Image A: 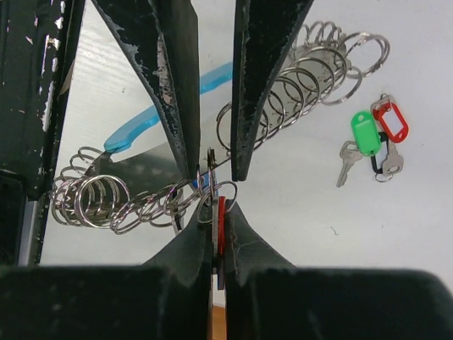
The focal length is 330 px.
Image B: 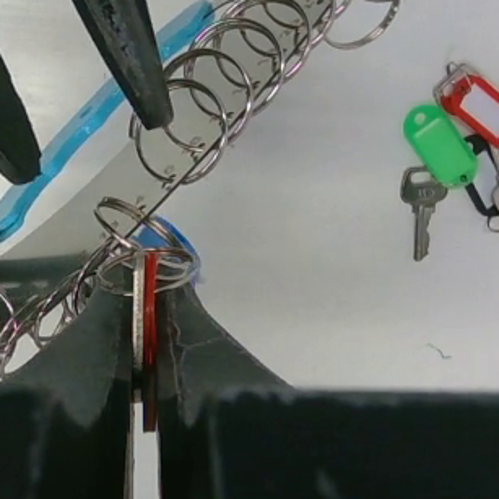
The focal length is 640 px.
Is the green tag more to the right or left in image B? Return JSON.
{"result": "right"}
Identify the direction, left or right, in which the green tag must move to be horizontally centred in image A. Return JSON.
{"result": "left"}
